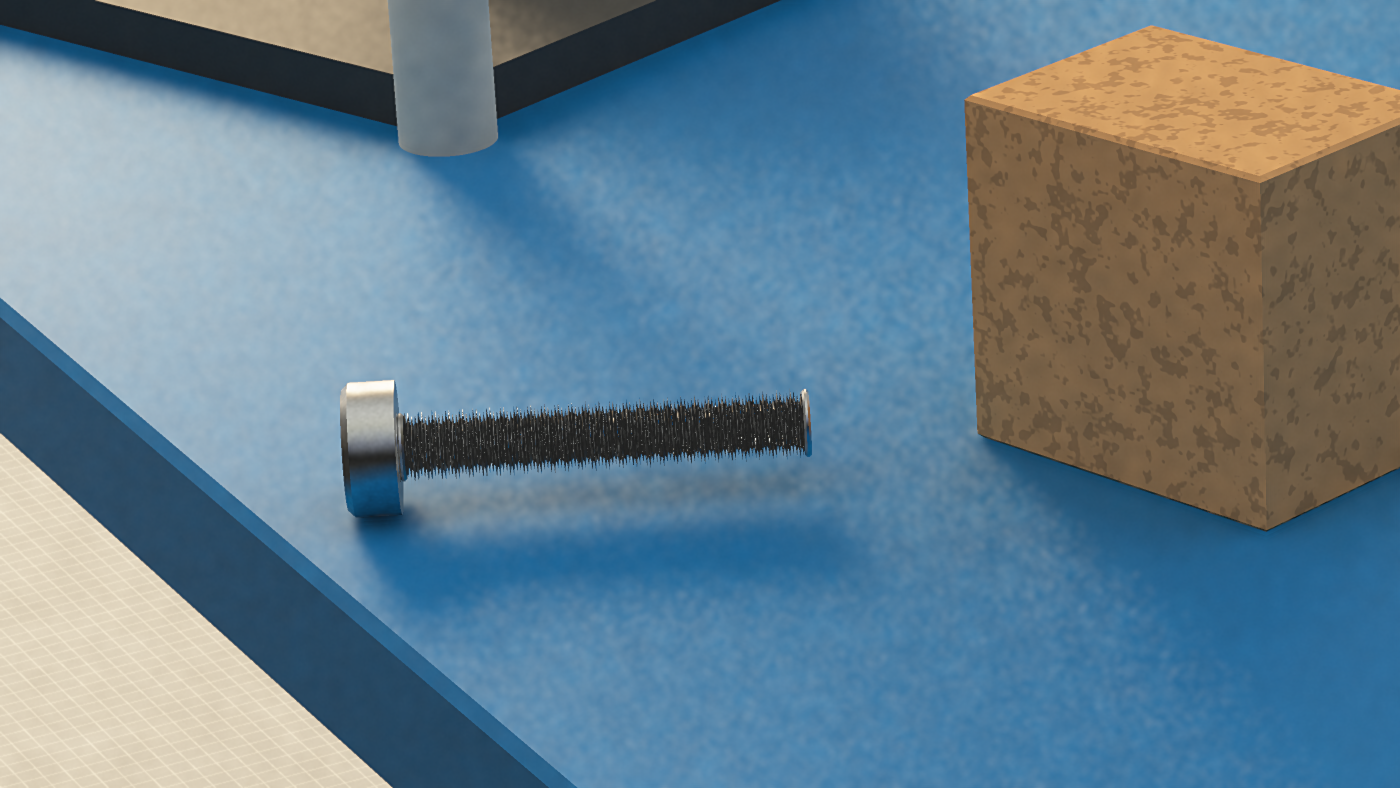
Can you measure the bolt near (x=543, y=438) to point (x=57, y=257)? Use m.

Best guess: 0.164 m.

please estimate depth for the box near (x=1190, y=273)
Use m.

Depth: 0.956 m.

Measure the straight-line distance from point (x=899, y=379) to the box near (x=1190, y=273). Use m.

0.090 m

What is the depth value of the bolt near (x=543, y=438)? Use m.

I'd say 0.983 m.

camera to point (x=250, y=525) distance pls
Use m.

Somewhere near 0.991 m.

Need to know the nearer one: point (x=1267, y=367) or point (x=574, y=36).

Point (x=1267, y=367) is nearer the lens.

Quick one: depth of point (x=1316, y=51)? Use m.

Depth: 1.182 m.

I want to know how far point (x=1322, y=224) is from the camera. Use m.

The camera is 0.952 m from point (x=1322, y=224).

